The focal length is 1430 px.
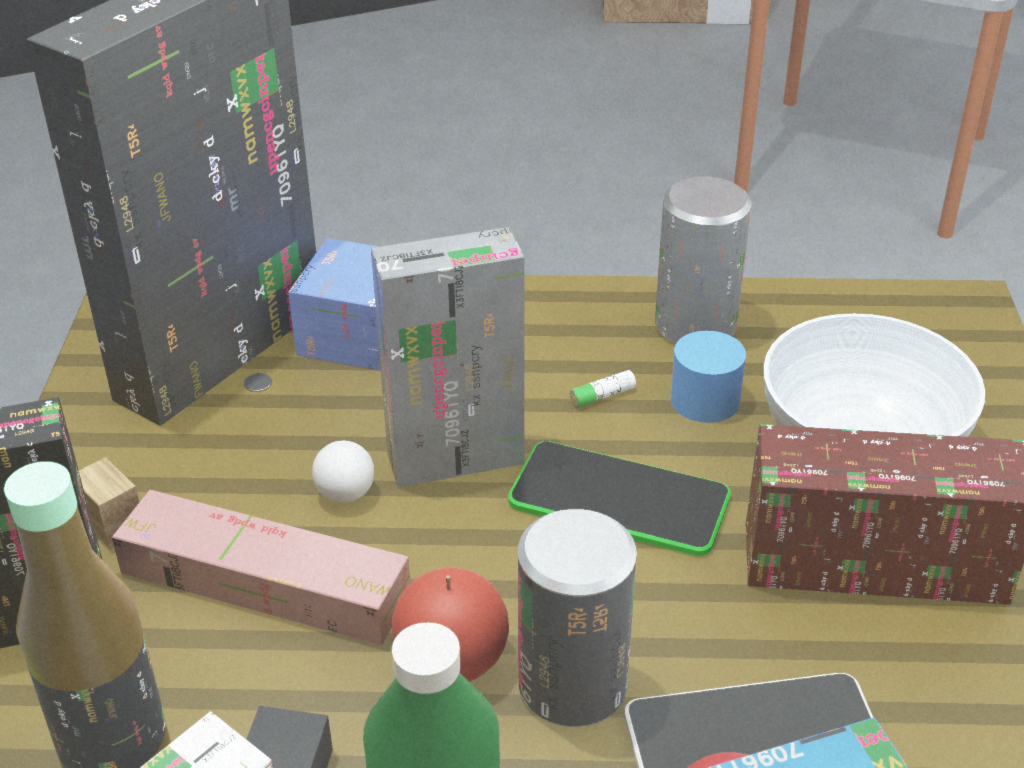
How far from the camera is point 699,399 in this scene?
3.435 ft

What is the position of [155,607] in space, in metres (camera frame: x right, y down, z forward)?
(-0.230, 0.144, 0.922)

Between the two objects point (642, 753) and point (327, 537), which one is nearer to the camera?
point (642, 753)

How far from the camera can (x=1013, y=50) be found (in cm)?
314.7

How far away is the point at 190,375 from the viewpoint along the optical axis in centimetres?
106.6

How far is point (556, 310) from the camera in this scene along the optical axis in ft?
3.836

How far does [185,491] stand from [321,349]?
0.169 metres

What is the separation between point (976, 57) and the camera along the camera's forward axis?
235.9cm

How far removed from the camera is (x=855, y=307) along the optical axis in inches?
46.07

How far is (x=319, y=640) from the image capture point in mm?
900

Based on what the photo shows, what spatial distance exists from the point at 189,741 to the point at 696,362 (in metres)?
0.531

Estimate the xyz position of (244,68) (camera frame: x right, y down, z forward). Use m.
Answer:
(-0.186, -0.219, 0.993)

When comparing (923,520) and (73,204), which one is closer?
(923,520)

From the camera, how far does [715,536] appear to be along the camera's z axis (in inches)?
37.79

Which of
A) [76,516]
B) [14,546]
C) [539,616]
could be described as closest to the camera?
[76,516]

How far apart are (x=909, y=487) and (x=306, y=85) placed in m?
2.376

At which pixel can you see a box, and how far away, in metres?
[179,185], 0.982 metres

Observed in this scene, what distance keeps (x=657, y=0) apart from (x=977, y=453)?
2.502 meters

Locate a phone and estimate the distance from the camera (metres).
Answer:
(623,496), 0.987 metres
